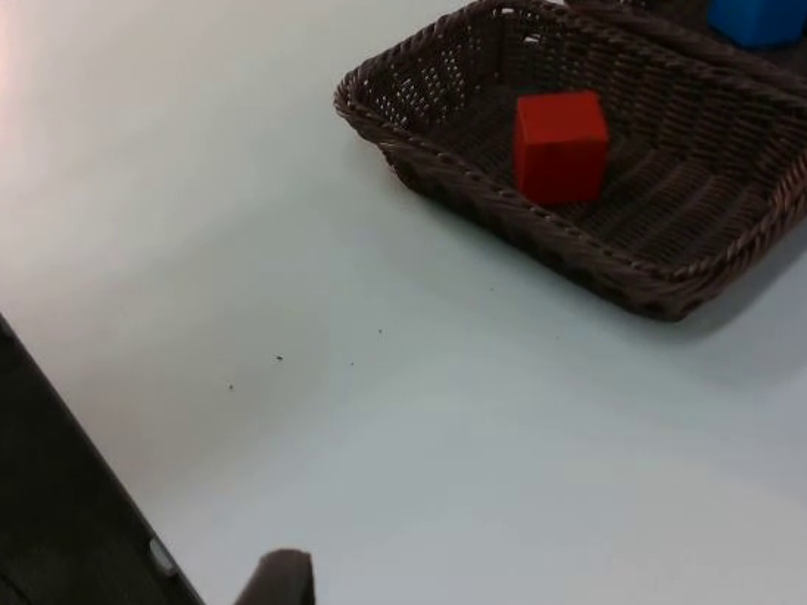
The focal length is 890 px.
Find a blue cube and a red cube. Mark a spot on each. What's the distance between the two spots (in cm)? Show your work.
Blue cube: at (754, 16), depth ≈ 65.4 cm
Red cube: at (561, 131), depth ≈ 55.1 cm
Difference in the image plane ≈ 19.6 cm
Depth difference = 65.4 − 55.1 = 10.3 cm
Straight-line distance = √(difference in the image plane² + depth difference²) = √(19.6² + 10.3²) = 22.1 cm
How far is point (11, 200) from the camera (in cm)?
65.6
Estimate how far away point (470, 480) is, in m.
0.464
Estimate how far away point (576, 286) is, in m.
0.550
